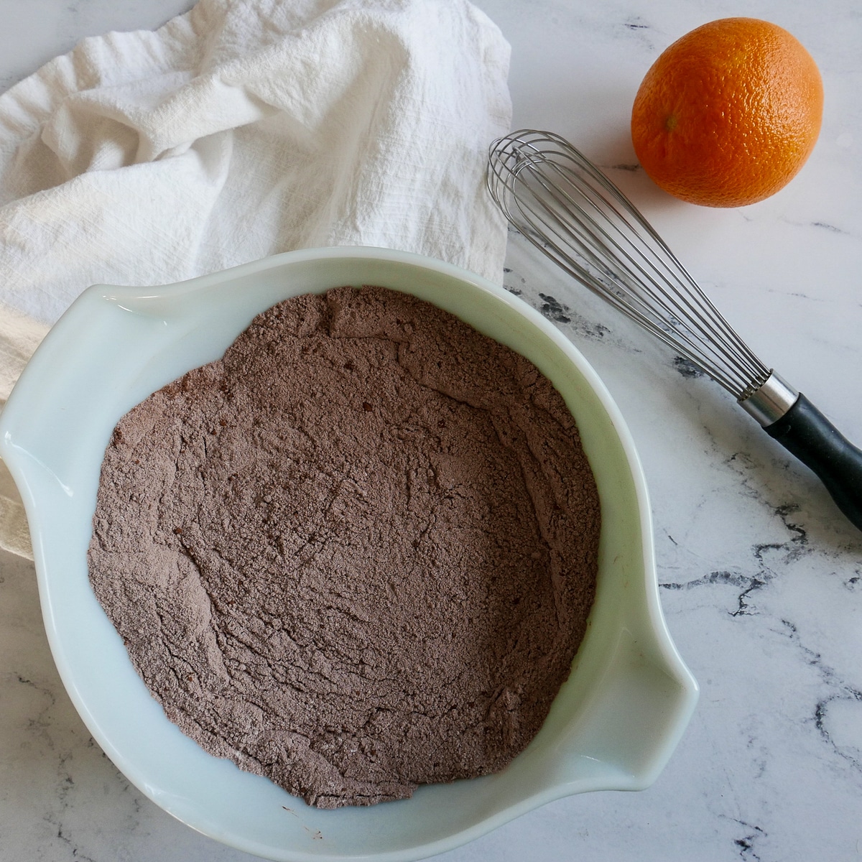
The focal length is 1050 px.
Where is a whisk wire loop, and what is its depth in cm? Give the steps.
Pixel: (615, 251)
Endpoints: (496, 142), (757, 388)
Size in the image = sqrt((757 - 496)^2 + (388 - 142)^2) = 359 px
Real size: about 15.6 cm
Depth = focal length * real size / size in the image = 1050 * 15.6 / 359 = 45.6 cm
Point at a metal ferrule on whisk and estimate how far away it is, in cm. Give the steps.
Pixel: (770, 400)
Endpoints: (749, 414), (790, 385)
Size in the image = sqrt((790 - 749)^2 + (414 - 385)^2) = 50 px
Real size: about 2.1 cm
Depth = focal length * real size / size in the image = 1050 * 2.1 / 50 = 44.1 cm
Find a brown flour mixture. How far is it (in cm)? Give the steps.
Pixel: (353, 547)
Endpoints: (232, 348), (490, 771)
Size in the image = sqrt((490 - 232)^2 + (771 - 348)^2) = 495 px
Real size: about 19.9 cm
Depth = focal length * real size / size in the image = 1050 * 19.9 / 495 = 42.2 cm
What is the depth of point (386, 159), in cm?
43.0
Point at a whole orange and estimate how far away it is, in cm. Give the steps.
Pixel: (728, 113)
Endpoints: (654, 180), (801, 46)
Size in the image = sqrt((801 - 654)^2 + (180 - 46)^2) = 199 px
Real size: about 7.8 cm
Depth = focal length * real size / size in the image = 1050 * 7.8 / 199 = 41.2 cm
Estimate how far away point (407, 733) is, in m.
0.421
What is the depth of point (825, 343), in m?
0.456
